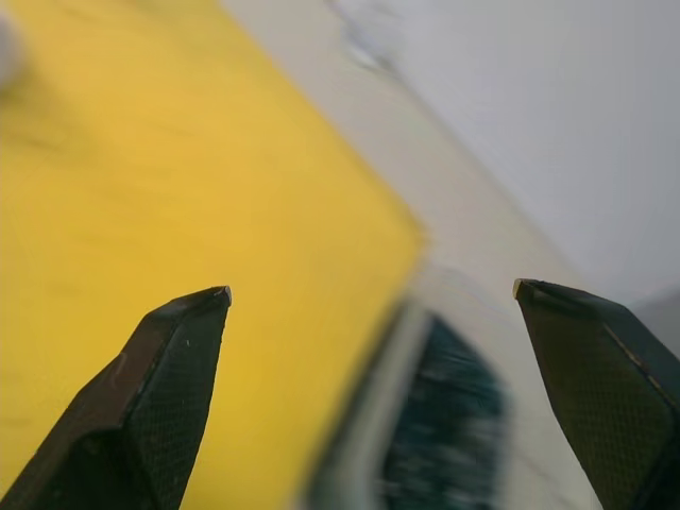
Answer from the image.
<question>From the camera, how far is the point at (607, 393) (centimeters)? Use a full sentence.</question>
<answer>The camera is separated from the point at (607, 393) by 7.0 cm.</answer>
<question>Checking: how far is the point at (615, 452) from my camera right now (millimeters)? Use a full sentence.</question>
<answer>From where the picture was taken, the point at (615, 452) is about 68 mm away.</answer>
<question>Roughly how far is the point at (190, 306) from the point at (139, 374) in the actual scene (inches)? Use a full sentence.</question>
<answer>A straight line from the point at (190, 306) to the point at (139, 374) would be 0.8 in long.</answer>
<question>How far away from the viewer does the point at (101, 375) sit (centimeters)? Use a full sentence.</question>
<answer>The z-distance from the camera to the point at (101, 375) is 6.5 cm.</answer>
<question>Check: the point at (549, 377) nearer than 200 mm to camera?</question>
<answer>Yes</answer>
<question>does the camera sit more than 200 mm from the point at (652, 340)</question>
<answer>No</answer>
